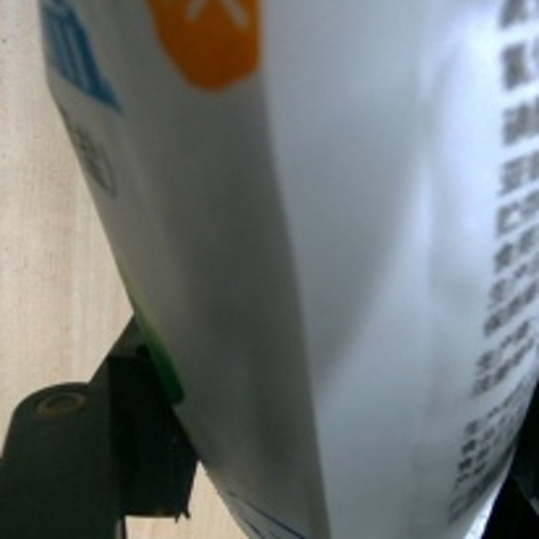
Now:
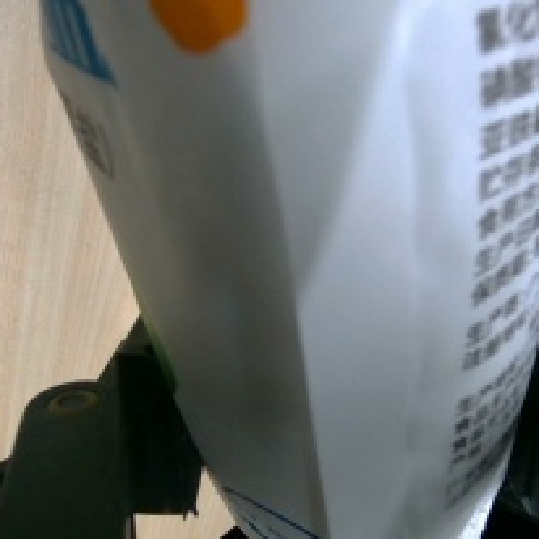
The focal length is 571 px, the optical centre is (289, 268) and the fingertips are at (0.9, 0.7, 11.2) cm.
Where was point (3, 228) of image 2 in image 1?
[47, 241]
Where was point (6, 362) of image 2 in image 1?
[63, 371]
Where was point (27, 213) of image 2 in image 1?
[68, 224]
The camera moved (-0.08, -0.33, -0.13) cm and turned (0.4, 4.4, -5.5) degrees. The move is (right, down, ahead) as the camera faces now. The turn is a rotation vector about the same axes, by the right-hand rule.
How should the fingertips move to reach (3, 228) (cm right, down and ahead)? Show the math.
Same point in image 1: (47, 241)
Lens distortion: small
Without the rotation = (47, 241) rotated by (-0.4, -4.4, 5.5) degrees = (-3, 218)
Parallax in y = 218 - 228 = -10 px
Pixels from centre = 218 - 268 = -50 px
Depth = (focal length * move down - pixels from centre * move ahead) / parallax = (571 * (-0.33) - (-50) * (-0.13)) / (-10) = (-188.43 - 6.5) / (-10) = -194.93 / (-10) = 19.5 cm
Right of the camera = (x - centre x) * depth / focal length = (3 - 289) * 19.5 / 571 = -9.8 cm
Down from the camera = (y - centre y) * depth / focal length = (228 - 268) * 19.5 / 571 = -1.4 cm
Offset = (right, down, depth) - fingertips = (-9.8, -1.4, 19.5) - (0.9, 0.7, 11.2) = (-10.7, -2.1, 8.3) cm
If I closed now, would that point be between the fingertips? no
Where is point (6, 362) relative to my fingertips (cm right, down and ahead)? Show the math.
Same point in image 1: (63, 371)
Lens distortion: small
Without the rotation = (63, 371) rotated by (-0.4, -4.4, 5.5) degrees = (1, 354)
Parallax in y = 354 - 362 = -8 px, too small to triangulate
Depth by eye ~ 21.3 cm
Right of the camera = (x - centre x) * depth / focal length = (6 - 289) * 21.3 / 571 = -10.6 cm
Down from the camera = (y - centre y) * depth / focal length = (362 - 268) * 21.3 / 571 = 3.5 cm
Offset = (right, down, depth) - fingertips = (-10.6, 3.5, 21.3) - (0.9, 0.7, 11.2) = (-11.5, 2.8, 10.1) cm
If I closed now, would that point be between the fingertips? no
